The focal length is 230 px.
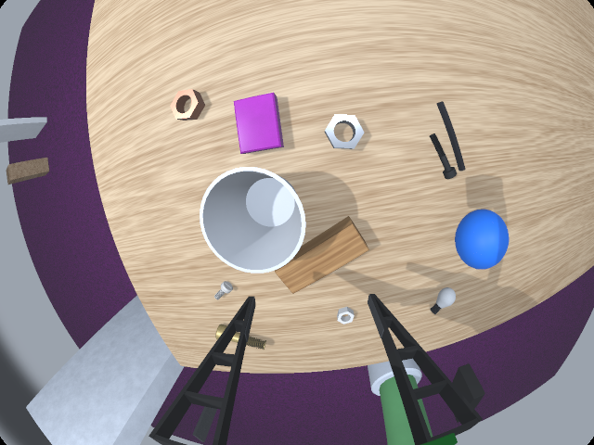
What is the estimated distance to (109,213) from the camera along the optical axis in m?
0.267

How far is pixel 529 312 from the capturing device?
124.9 cm

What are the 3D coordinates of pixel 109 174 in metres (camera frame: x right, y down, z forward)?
(-0.272, -0.070, 0.249)

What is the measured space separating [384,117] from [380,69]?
5.3 cm

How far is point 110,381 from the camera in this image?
61.2 cm

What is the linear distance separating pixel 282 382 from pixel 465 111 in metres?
2.115

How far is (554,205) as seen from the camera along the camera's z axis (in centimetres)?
19.5

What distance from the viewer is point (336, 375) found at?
5.075 feet

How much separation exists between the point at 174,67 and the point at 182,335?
1.308ft

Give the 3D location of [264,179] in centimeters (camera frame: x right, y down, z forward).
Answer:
(-3.4, -4.4, 22.9)

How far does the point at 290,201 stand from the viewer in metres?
0.233

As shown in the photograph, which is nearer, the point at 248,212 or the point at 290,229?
the point at 290,229

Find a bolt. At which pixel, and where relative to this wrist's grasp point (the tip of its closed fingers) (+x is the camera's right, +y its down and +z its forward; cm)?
[225, 288], offset (-9.9, 2.4, 10.4)

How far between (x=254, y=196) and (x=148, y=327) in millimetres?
1316

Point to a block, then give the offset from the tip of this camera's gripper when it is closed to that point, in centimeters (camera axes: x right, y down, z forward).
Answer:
[323,255], offset (1.4, -2.5, 6.1)

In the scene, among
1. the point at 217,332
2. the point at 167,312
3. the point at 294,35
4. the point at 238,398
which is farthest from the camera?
the point at 238,398

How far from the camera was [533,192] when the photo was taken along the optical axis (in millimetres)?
197

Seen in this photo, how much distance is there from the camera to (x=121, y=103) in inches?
8.55

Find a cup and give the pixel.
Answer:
(252, 220)

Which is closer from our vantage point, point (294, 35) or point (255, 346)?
point (294, 35)

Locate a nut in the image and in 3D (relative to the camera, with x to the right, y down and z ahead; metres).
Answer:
(345, 318), at (0.062, 0.123, 0.270)
